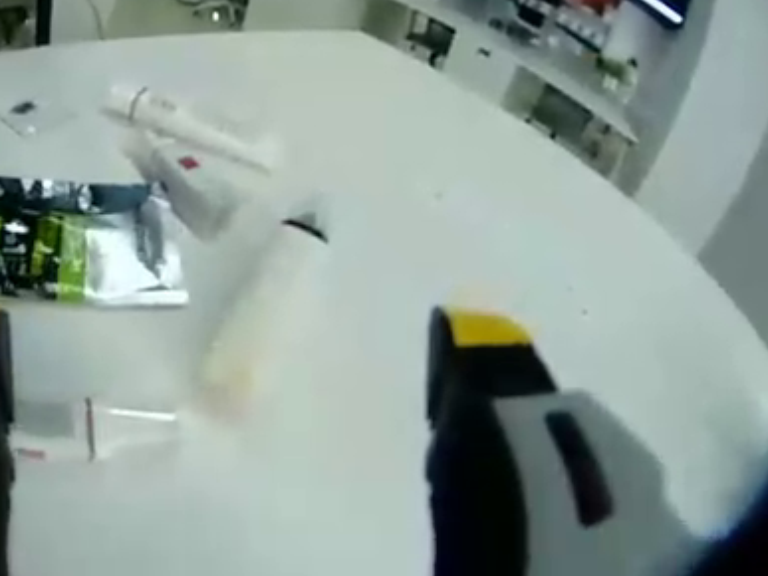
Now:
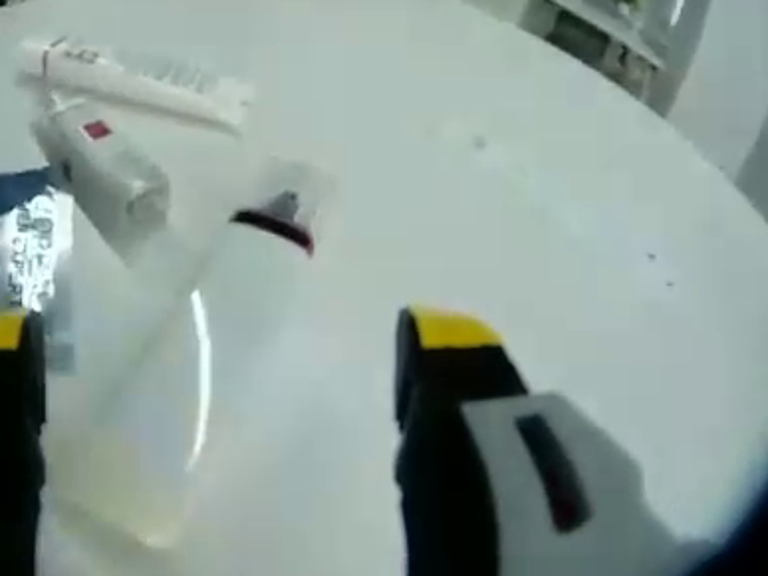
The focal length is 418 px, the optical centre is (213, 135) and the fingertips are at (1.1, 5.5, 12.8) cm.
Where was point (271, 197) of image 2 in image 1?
[300, 214]
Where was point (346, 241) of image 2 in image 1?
[347, 250]
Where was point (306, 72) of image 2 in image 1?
[320, 134]
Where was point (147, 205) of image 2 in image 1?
[225, 215]
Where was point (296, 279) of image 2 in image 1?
[322, 261]
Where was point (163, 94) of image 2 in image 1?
[224, 143]
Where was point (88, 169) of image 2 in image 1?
[187, 190]
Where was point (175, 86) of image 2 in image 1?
[232, 138]
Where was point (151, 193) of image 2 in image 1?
[230, 209]
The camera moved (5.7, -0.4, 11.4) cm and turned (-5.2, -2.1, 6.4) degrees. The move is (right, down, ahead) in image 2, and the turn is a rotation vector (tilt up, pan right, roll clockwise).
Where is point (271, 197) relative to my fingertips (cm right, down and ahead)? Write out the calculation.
In image 1: (300, 214)
Lens distortion: too large to triangulate
Depth by eye ≈ 18.1 cm
Right of the camera = (x - centre x) · depth / focal length = (271 - 213) · 18.1 / 418 = 2.5 cm
Down from the camera = (y - centre y) · depth / focal length = (197 - 135) · 18.1 / 418 = 2.7 cm
Offset = (right, down, depth) - fingertips = (2.5, 2.7, 18.1) - (1.1, 5.5, 12.8) = (1.4, -2.8, 5.3) cm
If I closed now, would that point be between the fingertips? no
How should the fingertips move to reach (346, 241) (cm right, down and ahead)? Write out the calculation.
In image 1: (347, 250)
Lens distortion: too large to triangulate
Depth by eye ≈ 20.3 cm
Right of the camera ≈ 6.9 cm
Down from the camera ≈ 5.5 cm
Offset = (right, down, depth) - fingertips = (6.9, 5.5, 20.3) - (1.1, 5.5, 12.8) = (5.8, 0.0, 7.5) cm
If I closed now, would that point be between the fingertips? no
